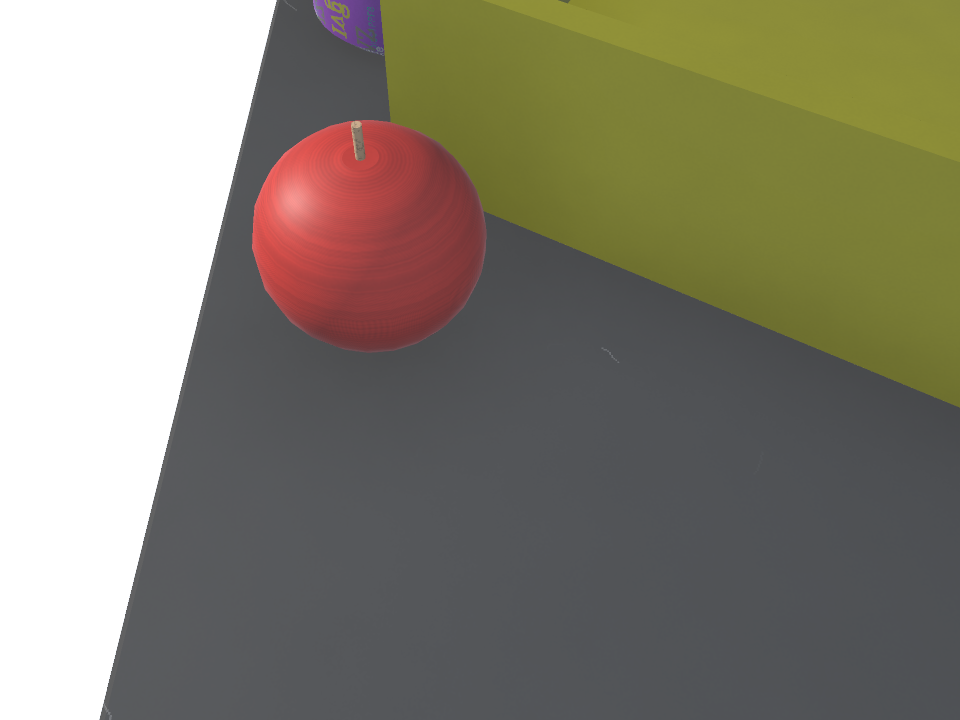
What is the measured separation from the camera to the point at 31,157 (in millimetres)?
1363

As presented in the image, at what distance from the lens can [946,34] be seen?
0.333m

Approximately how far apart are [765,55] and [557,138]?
130 mm

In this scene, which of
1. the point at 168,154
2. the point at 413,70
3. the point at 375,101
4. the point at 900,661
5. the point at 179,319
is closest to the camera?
the point at 900,661

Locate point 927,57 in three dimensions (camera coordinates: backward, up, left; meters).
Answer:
(-0.325, 0.114, -0.169)

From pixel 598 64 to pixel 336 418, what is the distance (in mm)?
115

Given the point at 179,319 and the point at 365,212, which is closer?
the point at 365,212

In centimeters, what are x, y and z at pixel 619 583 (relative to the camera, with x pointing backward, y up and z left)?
(-21.1, -5.5, -3.4)

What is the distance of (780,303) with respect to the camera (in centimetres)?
24.6

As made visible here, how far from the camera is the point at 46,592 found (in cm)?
97.0

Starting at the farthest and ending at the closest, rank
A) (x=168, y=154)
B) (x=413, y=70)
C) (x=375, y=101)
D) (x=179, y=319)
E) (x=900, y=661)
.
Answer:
(x=168, y=154)
(x=179, y=319)
(x=375, y=101)
(x=413, y=70)
(x=900, y=661)

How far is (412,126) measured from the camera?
26.8 cm

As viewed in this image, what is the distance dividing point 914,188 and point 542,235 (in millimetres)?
111

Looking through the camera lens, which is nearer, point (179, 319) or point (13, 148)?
point (179, 319)

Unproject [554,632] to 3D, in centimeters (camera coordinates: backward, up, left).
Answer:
(-20.4, -6.4, -1.8)

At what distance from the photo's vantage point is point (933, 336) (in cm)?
22.7

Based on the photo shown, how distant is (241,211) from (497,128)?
89mm

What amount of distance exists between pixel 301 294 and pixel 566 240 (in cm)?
9.5

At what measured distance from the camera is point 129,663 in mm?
198

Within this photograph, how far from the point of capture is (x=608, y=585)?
0.210 metres

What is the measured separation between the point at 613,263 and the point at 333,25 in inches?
5.63

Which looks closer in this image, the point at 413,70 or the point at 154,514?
the point at 154,514

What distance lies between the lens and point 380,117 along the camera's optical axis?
0.306 m
